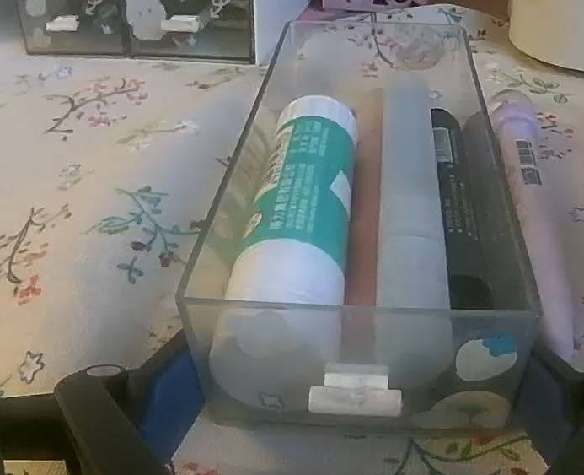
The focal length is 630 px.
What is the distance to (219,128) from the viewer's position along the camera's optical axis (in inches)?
10.10

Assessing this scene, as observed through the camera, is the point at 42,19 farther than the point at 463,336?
Yes

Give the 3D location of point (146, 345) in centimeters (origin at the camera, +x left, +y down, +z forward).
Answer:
(4.0, 2.9, 16.6)

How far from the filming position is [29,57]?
33.3cm

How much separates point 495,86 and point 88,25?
8.54 inches

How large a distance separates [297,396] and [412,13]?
9.87 inches

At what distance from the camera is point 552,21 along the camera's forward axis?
0.282 metres

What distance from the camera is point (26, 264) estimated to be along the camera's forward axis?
19.4 centimetres

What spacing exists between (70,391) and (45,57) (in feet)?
0.955

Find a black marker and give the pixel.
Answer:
[457,186]

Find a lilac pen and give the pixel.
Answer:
(533, 203)

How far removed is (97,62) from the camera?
319 mm

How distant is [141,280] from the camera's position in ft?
0.607

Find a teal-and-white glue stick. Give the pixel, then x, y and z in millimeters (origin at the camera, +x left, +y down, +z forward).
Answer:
[297,203], at (-1, -9, 161)

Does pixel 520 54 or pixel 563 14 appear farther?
pixel 520 54

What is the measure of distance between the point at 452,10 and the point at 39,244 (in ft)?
0.816

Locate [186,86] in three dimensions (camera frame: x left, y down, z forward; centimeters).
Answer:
(5.1, -7.1, 29.0)

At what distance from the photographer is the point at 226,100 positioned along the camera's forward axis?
0.277 m

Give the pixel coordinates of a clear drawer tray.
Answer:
(238, 170)

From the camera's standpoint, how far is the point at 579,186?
219mm
